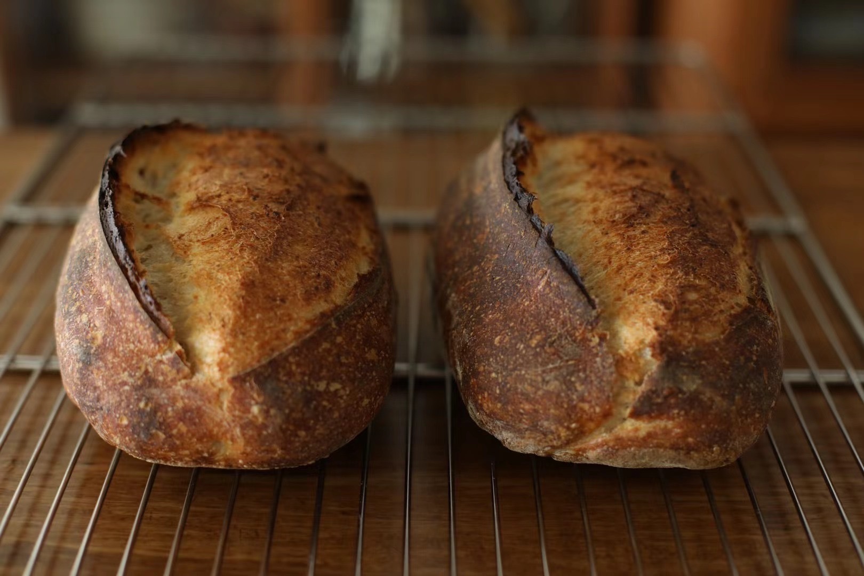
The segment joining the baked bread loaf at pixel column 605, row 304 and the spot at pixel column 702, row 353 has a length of 4.2 cm.
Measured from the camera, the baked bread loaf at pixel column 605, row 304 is 54.7 cm away.
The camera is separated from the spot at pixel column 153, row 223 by 58.4 cm.
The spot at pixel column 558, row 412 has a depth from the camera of 53.8 cm.
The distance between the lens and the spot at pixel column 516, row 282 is 56.2 cm.
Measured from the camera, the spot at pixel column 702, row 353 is 53.3 cm away.
